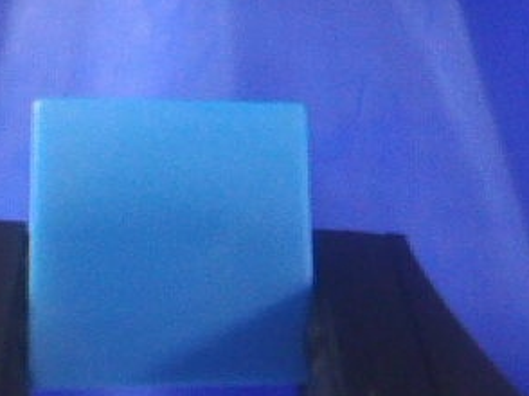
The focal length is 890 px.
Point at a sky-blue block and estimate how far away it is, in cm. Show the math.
Location: (171, 261)
Endpoints: (170, 101), (170, 382)
Size in the image = 382 - 101 = 281 px
Actual size ≈ 3.4 cm
Distance = focal length · actual size / size in the image = 890 · 3.4 / 281 = 10.8 cm
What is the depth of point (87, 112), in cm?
10.6
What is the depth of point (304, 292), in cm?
10.6
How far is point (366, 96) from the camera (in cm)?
51.0
